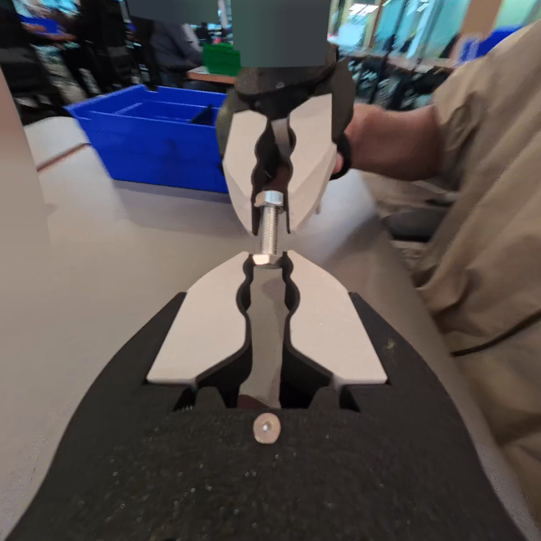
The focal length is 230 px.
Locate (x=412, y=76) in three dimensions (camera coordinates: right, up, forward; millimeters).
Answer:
(1484, 2026, 2374)

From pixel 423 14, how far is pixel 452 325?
6512 millimetres

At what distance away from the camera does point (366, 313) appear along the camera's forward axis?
0.275ft

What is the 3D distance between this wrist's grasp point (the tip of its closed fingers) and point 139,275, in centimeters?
18.0

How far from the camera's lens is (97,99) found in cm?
35.2

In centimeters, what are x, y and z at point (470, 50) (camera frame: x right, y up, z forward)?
(147.5, 162.2, 167.6)

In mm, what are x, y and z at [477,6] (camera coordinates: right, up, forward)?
(1399, 1782, 1534)

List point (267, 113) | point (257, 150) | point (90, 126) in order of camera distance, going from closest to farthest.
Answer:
point (257, 150)
point (267, 113)
point (90, 126)

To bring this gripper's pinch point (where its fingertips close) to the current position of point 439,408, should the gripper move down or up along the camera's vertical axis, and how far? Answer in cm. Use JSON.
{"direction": "down", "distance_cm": 4.4}

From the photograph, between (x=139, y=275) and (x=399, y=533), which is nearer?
(x=399, y=533)

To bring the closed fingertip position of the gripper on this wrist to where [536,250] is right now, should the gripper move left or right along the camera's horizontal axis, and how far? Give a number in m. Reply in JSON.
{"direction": "right", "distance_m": 0.226}

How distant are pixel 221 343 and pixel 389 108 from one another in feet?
13.293

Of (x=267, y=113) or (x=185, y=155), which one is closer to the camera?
(x=267, y=113)

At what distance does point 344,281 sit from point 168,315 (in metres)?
0.225

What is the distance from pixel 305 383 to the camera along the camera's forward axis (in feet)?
0.234

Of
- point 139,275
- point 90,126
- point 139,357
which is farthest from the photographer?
point 90,126

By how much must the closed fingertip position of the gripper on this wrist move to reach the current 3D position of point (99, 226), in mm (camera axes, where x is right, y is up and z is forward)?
(-226, 48, 158)

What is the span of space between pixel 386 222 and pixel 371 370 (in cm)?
45.1

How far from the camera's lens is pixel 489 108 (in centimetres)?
26.2

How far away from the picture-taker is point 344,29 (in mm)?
4784

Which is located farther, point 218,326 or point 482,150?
point 482,150

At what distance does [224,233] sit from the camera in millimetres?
313

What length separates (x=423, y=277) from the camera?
317mm

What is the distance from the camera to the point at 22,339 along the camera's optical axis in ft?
0.630

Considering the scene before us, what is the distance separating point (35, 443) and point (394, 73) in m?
4.092

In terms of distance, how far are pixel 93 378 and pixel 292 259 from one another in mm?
184

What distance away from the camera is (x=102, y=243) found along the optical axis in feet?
0.917
